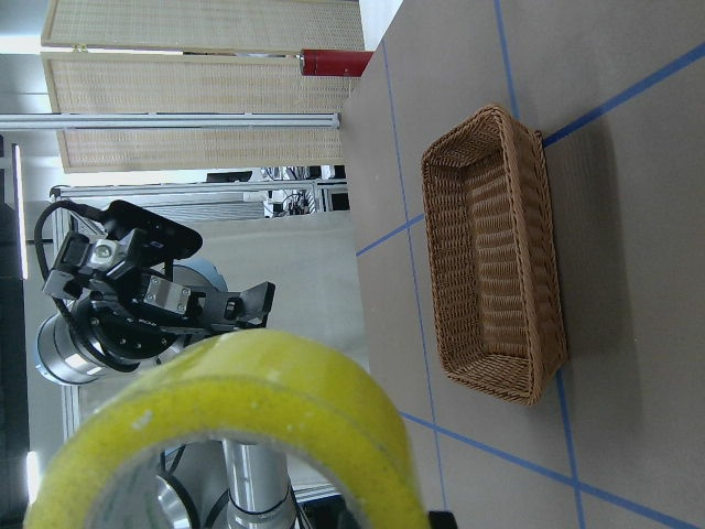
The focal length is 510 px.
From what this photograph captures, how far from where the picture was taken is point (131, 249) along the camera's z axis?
386 millimetres

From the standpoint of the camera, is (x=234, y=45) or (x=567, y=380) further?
(x=234, y=45)

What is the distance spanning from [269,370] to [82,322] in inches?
15.30

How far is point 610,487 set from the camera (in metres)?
0.54

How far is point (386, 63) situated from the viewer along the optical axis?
1.07 m

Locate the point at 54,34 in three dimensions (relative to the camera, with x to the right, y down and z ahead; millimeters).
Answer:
(-929, -710, 1576)

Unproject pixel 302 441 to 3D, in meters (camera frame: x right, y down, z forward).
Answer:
(-0.010, 0.036, 0.101)

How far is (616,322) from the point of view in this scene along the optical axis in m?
0.52

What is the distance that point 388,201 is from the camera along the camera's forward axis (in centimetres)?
112.7

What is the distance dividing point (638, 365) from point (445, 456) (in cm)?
53.4

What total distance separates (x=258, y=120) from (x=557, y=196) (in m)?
1.01

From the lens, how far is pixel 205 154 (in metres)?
1.72

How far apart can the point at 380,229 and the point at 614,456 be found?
747mm

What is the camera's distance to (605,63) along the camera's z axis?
0.50 metres

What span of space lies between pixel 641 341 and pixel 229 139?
4.880 ft

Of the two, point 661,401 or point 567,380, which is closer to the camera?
point 661,401

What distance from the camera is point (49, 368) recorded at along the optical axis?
1.529ft

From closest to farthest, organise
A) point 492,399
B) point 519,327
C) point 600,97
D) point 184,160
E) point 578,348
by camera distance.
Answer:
point 600,97 → point 578,348 → point 519,327 → point 492,399 → point 184,160

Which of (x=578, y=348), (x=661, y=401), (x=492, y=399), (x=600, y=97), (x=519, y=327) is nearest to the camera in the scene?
(x=661, y=401)

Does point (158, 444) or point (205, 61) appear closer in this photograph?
point (158, 444)

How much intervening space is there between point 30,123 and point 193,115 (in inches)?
15.61

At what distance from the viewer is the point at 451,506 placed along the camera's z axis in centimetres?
94.2

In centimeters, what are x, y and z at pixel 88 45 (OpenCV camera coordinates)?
(-83.4, -68.5, 159.9)
